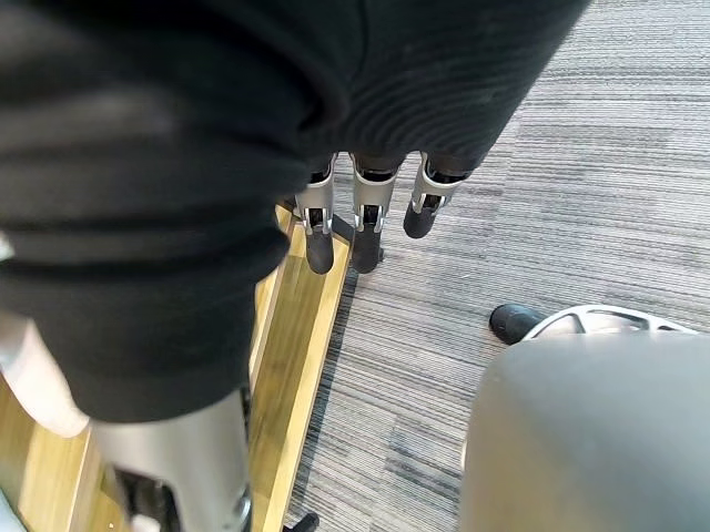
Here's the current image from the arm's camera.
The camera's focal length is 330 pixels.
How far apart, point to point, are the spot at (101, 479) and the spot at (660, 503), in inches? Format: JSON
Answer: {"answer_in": 13.4}
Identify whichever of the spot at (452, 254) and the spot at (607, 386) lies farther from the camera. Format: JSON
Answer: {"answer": "spot at (452, 254)"}
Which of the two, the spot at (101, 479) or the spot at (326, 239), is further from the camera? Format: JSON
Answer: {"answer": "spot at (101, 479)"}
